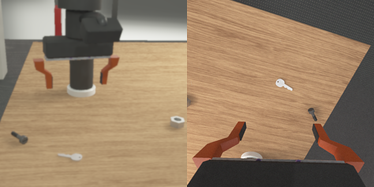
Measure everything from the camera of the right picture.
Prompt: Camera-to-key @ (282, 83) range? Reply in plain English.
Response: The key @ (282, 83) sits about 29.0 centimeters away.

Prompt: Camera-to-point at (346, 96) range? Reply in plain English.
Response: About 118.1 centimeters.

Prompt: From the key @ (282, 83), how far is the bolt @ (311, 112)? Reply in plain English.
Response: roughly 12.4 centimeters

Prompt: quick check: the point at (328, 50) or the bolt @ (311, 112) closer to cam? Reply in plain English.
Response: That's the point at (328, 50).

Prompt: How far into the scene is the point at (214, 52), counting from the camera? Reply in plain English.
Response: About 25.5 centimeters.

